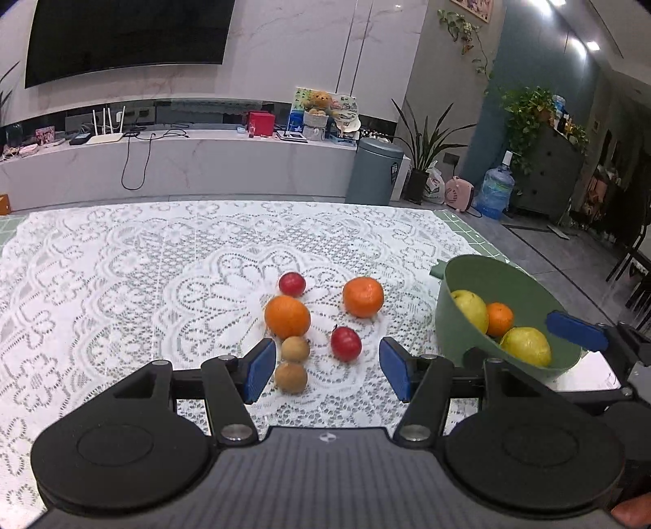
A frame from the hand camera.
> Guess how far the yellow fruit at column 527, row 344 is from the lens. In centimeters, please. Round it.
About 28 centimeters.
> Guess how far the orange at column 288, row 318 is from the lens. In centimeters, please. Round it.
About 28 centimeters.
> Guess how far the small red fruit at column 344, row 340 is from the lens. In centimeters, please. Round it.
About 28 centimeters.
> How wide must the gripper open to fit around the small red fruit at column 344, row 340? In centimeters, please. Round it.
About 3 centimeters across.
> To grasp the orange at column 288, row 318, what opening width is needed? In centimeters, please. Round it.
Just about 4 centimeters.
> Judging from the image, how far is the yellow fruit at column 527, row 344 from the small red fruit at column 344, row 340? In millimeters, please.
208 millimeters
